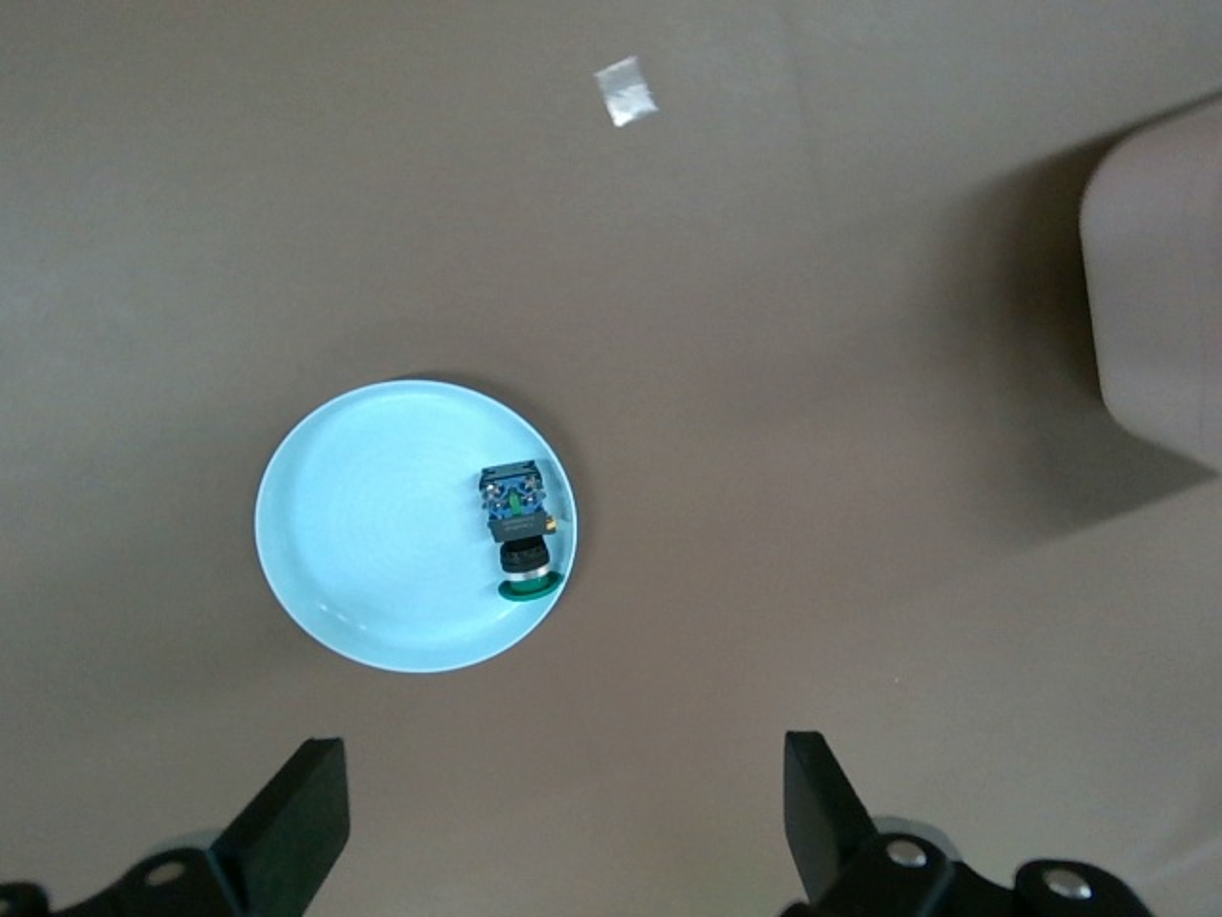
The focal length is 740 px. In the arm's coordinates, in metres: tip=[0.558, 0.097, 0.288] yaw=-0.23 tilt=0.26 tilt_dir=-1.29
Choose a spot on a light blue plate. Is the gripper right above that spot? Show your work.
Light blue plate: at (379, 558)
Going straight down, the gripper lands at: (535, 422)
Error right in the image ≈ -0.100 m
Error up in the image ≈ -0.080 m
Image right, in the arm's axes = (cos(yaw), sin(yaw)) = (cos(-0.23), sin(-0.23)) = (0.974, -0.228)
Image up, in the arm's axes = (-sin(yaw), cos(yaw)) = (0.228, 0.974)
Move = error right × image right + error up × image up = -0.100 × (0.974, -0.228) + (-0.080) × (0.228, 0.974) = (-0.116, -0.055) m
Target = tip + move = (0.558, 0.097) + (-0.116, -0.055) = (0.442, 0.042) m
Length of the move = √((-0.116)² + (-0.055)²) = 0.128 m
Lined up (within 0.02 m)? 0.128 ≥ 0.02, so no
